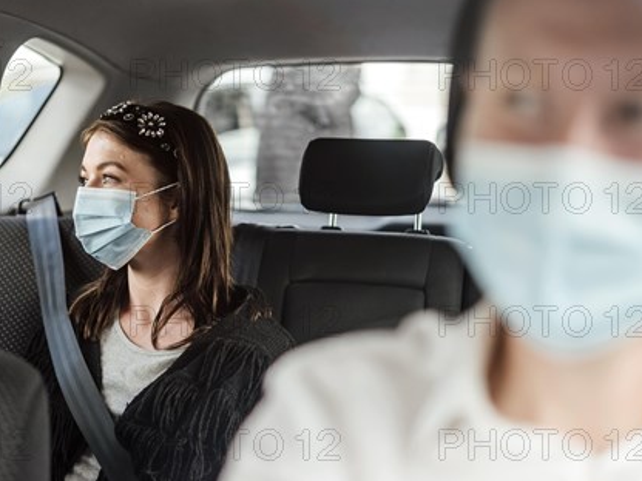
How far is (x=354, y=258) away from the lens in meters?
1.98

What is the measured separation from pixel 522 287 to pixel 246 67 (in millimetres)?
2084

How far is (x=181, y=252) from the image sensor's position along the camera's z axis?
1.82m

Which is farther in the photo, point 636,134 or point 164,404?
point 164,404

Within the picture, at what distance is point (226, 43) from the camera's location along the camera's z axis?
8.55 feet

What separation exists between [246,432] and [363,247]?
1080 mm

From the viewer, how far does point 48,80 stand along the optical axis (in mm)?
2551

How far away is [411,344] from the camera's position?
82 centimetres

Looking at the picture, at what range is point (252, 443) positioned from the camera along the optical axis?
88cm

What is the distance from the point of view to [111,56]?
255 centimetres

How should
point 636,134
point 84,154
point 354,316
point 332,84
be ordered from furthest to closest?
1. point 332,84
2. point 84,154
3. point 354,316
4. point 636,134

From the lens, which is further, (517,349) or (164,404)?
(164,404)

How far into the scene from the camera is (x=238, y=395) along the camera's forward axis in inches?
63.0

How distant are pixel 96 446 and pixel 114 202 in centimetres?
37

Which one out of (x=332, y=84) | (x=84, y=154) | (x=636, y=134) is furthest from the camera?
(x=332, y=84)

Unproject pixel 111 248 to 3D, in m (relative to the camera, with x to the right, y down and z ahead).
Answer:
(-0.32, 0.01, 1.77)

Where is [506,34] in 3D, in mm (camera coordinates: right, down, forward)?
(113, -126, 722)

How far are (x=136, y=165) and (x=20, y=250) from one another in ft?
0.95

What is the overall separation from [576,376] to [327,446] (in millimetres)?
175

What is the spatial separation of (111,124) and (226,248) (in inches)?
10.4

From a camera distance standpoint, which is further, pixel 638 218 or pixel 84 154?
pixel 84 154

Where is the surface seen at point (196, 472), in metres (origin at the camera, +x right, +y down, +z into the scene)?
(-0.16, 0.31, 1.55)

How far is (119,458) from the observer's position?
1.67 m
